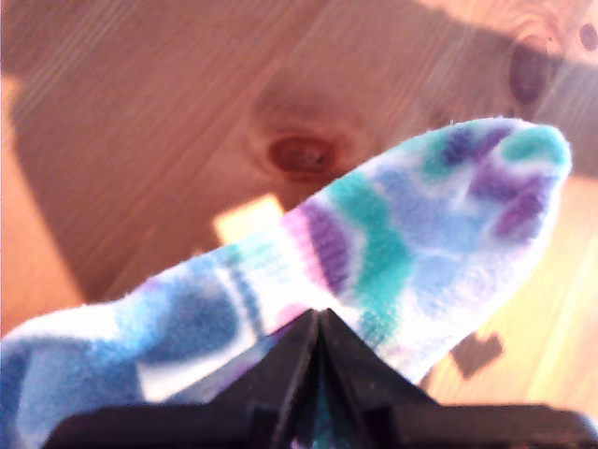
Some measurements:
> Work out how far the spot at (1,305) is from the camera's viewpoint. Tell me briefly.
11.4 cm.
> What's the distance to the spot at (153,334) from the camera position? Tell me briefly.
It's about 11.4 cm away.
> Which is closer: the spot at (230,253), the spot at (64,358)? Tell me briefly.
Pretty sure it's the spot at (64,358).
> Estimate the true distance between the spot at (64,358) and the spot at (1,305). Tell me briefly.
Around 2.7 cm.
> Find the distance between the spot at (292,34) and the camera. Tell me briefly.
I'd say 15.0 cm.
